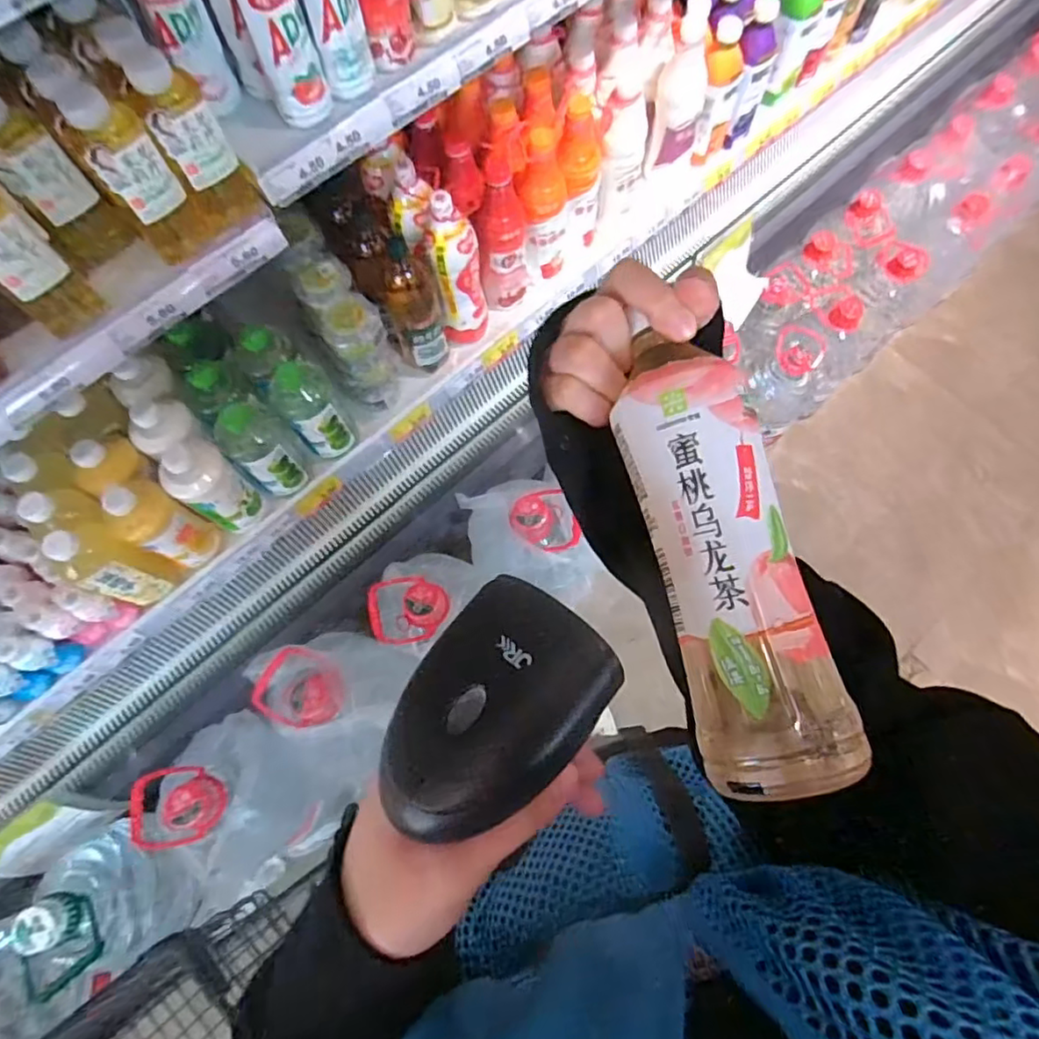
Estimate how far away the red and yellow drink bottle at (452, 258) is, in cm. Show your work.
Edges: (439, 188), (471, 344)
Real size ≈ 27.3 cm
Size in the image = √((471 - 439)² + (344 - 188)²) = 159 px
Focal length ≈ 620 px
Depth = focal length · real size / size in the image = 620 · 27.3 / 159 = 106.5 cm
